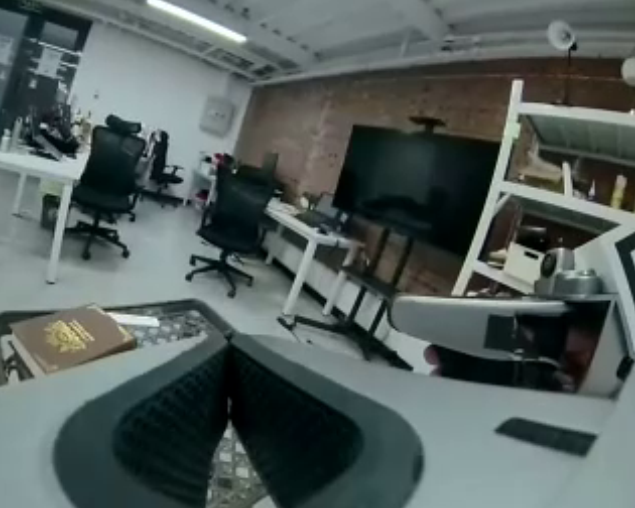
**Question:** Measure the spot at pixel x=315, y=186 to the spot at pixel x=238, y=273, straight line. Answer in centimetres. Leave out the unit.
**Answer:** 137

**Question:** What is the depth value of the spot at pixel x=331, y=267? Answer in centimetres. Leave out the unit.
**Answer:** 317

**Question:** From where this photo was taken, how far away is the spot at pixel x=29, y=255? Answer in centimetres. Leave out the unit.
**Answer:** 153

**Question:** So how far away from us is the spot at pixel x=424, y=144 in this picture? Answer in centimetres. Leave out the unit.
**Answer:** 203

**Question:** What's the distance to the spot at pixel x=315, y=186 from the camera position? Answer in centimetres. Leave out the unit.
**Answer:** 350

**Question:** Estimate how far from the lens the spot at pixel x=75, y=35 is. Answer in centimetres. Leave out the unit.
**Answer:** 284

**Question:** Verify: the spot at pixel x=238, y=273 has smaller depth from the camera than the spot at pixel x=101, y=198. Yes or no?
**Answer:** No.

